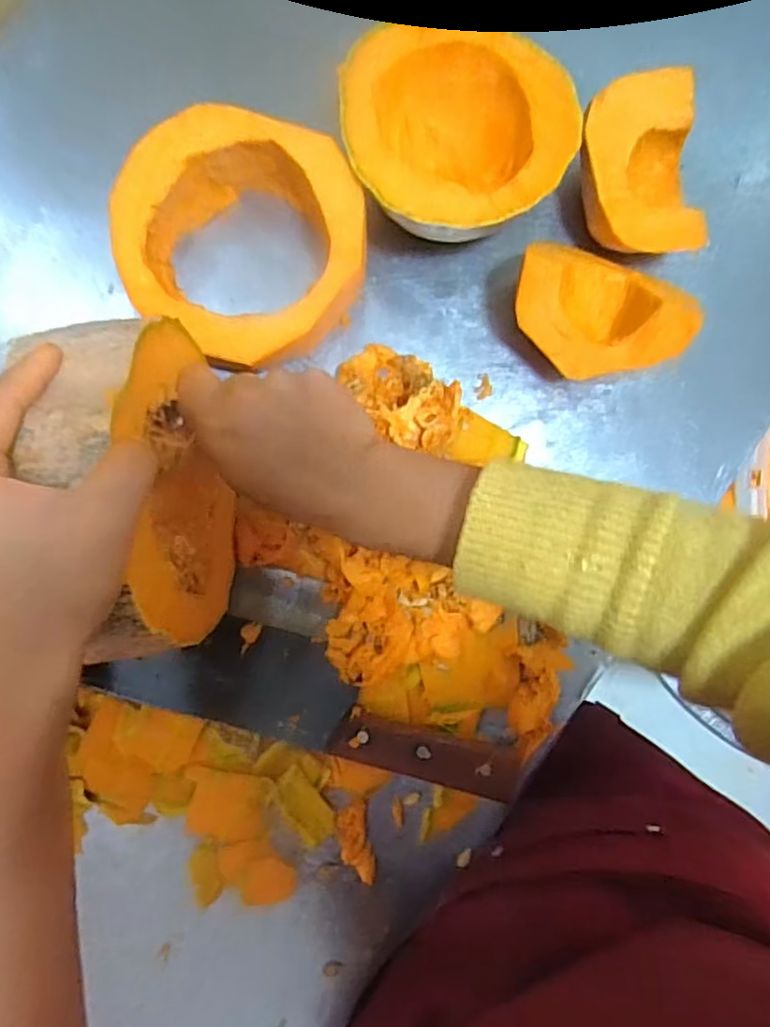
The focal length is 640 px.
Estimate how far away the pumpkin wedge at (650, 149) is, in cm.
43.6
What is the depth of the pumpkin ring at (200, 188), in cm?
41.4
